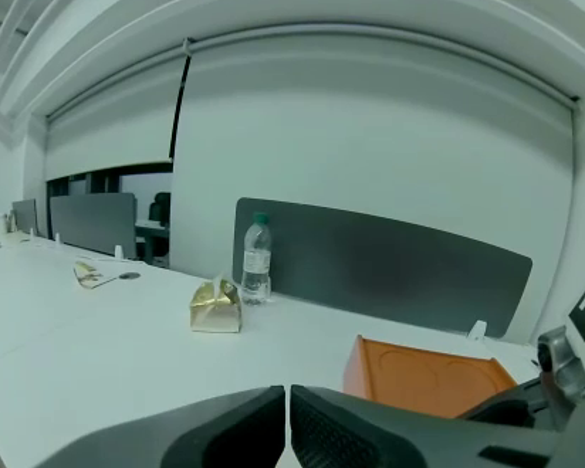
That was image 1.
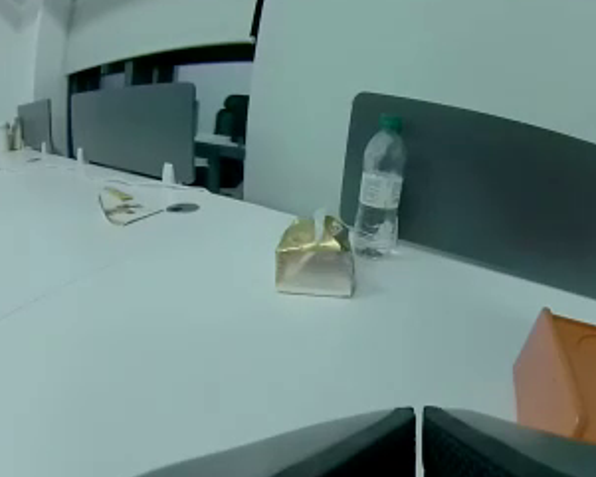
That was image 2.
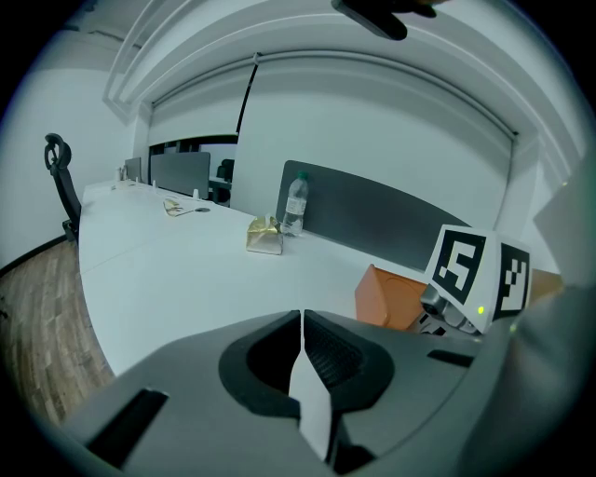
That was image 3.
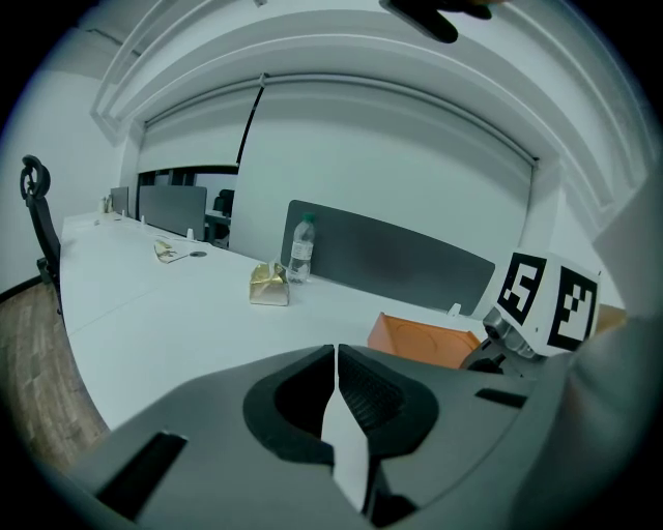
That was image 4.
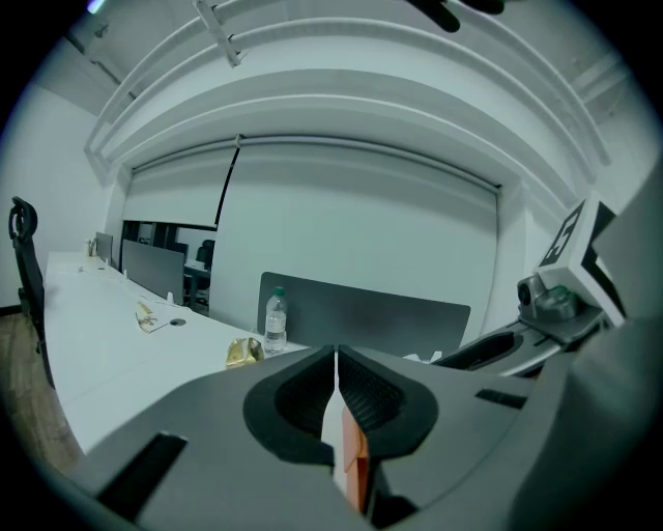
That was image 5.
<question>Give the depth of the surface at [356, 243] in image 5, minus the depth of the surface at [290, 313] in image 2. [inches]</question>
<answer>16.6 inches.</answer>
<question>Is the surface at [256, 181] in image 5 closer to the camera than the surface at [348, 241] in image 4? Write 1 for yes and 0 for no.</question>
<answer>0</answer>
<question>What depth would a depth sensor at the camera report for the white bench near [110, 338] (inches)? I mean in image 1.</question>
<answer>10.8 inches.</answer>
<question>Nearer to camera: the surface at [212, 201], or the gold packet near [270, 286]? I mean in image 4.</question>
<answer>The gold packet near [270, 286].</answer>
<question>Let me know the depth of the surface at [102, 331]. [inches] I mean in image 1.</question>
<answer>11.3 inches.</answer>
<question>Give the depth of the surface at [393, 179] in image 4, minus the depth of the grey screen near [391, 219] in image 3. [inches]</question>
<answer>8.7 inches.</answer>
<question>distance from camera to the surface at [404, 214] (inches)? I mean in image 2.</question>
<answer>19.3 inches.</answer>
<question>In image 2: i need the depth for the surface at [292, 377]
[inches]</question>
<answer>9.9 inches.</answer>
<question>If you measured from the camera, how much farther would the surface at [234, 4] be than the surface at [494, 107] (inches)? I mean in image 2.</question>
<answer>14.2 inches.</answer>
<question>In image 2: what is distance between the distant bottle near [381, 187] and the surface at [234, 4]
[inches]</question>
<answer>36.1 inches.</answer>
